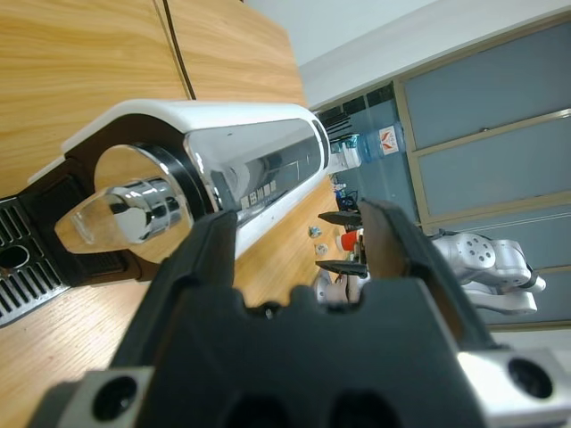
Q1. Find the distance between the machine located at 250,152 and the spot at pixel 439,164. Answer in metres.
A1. 2.631

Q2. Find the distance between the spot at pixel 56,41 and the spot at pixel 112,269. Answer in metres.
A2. 0.259

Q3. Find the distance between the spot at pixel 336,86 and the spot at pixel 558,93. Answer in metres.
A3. 1.672

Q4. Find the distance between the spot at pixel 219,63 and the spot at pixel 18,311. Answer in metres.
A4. 0.493

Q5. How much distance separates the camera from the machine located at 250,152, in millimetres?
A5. 152

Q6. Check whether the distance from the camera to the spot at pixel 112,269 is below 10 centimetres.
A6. nope

